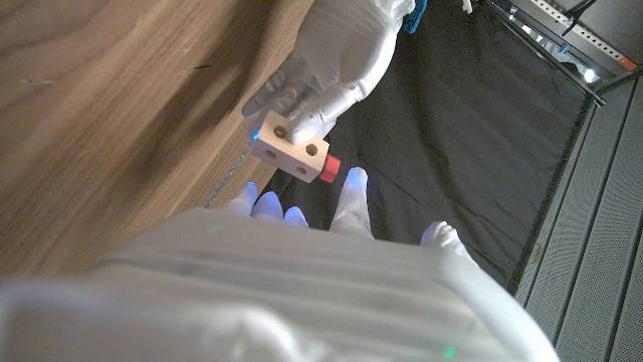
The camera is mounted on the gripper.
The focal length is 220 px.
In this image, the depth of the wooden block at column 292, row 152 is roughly 19.1 cm.
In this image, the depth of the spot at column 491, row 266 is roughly 73.0 cm.
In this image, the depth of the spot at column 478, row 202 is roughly 75.9 cm.
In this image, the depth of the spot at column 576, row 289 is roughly 124.0 cm.
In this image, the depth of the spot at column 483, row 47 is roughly 85.2 cm.
